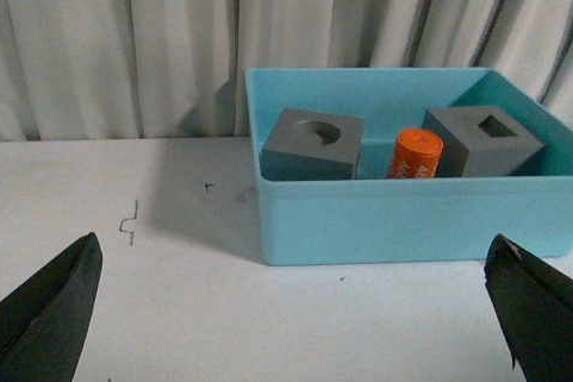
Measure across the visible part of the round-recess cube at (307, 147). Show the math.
True size ≈ 9.0 cm
Opposite edges: (265, 142), (359, 154)
Apparent size = √((359 - 265)² + (154 - 142)²) = 95 px
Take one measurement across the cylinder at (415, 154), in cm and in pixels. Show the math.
True size ≈ 4.2 cm
Opposite edges: (394, 150), (440, 160)
Apparent size = √((440 - 394)² + (160 - 150)²) = 47 px
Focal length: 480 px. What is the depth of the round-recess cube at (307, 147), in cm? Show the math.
Distance = focal length · true size / apparent size = 480 · 9.0 / 95 = 45.5 cm
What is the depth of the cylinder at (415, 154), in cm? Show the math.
Distance = focal length · true size / apparent size = 480 · 4.2 / 47 = 42.9 cm
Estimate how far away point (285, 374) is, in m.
0.351
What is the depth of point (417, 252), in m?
0.436
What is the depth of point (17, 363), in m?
0.070
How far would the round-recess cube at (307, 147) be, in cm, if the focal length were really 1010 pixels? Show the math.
Distance = focal length · true size / apparent size = 1010 · 9.0 / 95 = 95.7 cm
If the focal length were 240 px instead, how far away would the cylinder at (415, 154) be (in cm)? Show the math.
Distance = focal length · true size / apparent size = 240 · 4.2 / 47 = 21.4 cm
